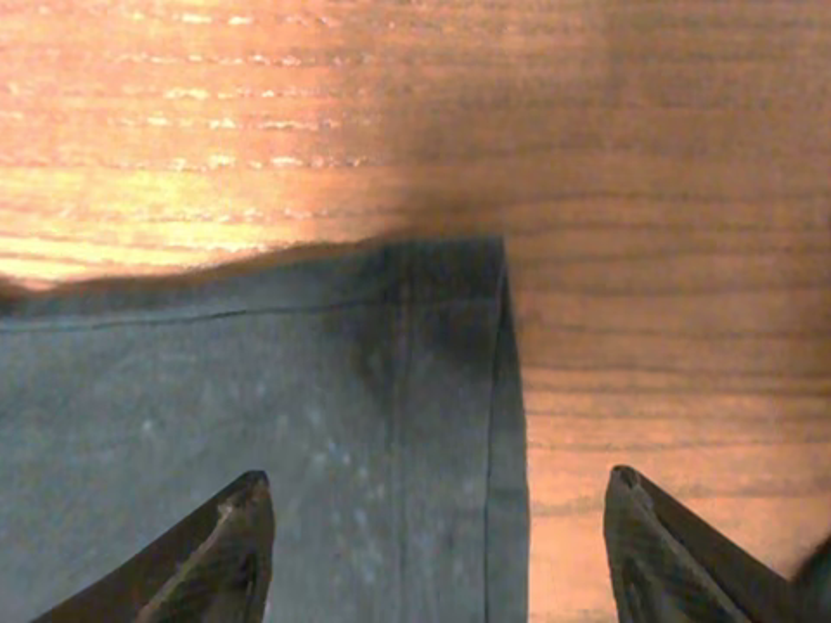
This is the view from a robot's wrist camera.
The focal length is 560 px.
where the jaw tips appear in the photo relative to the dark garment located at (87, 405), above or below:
below
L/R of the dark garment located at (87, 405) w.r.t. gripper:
left
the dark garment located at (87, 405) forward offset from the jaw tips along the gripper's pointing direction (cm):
3.7
